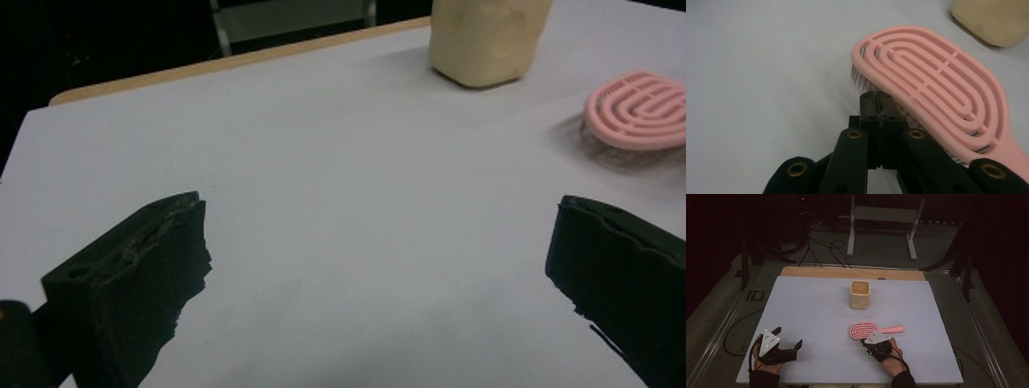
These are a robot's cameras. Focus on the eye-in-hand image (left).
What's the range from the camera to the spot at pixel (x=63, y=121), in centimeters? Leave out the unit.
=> 32.4
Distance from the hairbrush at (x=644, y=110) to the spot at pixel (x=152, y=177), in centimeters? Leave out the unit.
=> 35.7
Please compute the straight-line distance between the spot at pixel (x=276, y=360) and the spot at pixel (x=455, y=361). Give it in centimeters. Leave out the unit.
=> 7.8
